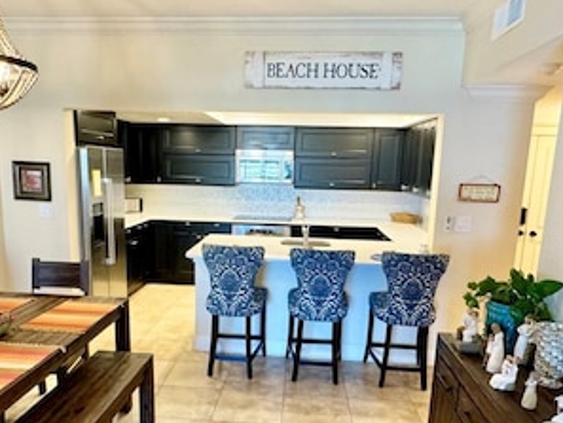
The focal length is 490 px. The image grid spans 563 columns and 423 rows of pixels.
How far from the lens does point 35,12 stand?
3.85m

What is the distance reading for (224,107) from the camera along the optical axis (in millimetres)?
4009

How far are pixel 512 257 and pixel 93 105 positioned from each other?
143 inches

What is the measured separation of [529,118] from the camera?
4.01 meters

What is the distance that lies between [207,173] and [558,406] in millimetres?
5273

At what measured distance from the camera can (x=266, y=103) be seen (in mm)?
4005

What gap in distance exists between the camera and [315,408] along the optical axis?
129 inches

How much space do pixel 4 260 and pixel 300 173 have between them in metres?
3.53

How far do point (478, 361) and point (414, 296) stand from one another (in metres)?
1.28

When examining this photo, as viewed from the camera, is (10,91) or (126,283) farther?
(126,283)

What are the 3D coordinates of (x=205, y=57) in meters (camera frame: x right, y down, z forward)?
(-0.62, -1.19, 4.01)

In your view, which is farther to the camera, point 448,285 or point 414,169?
point 414,169

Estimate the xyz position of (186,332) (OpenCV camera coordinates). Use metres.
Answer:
(-0.93, 1.19, 4.62)

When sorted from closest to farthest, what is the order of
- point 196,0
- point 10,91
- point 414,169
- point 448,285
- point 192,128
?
point 10,91, point 196,0, point 448,285, point 414,169, point 192,128

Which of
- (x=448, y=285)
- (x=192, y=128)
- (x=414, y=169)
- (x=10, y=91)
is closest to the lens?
(x=10, y=91)

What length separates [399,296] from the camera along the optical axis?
351cm

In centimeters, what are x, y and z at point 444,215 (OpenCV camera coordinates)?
(129, 6, 406)

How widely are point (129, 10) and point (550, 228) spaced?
125 inches

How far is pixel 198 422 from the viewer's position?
2987mm

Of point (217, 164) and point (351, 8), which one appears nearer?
point (351, 8)

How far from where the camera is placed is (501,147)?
4.00 meters

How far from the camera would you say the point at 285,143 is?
6.32 metres

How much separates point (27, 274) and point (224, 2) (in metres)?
2.89
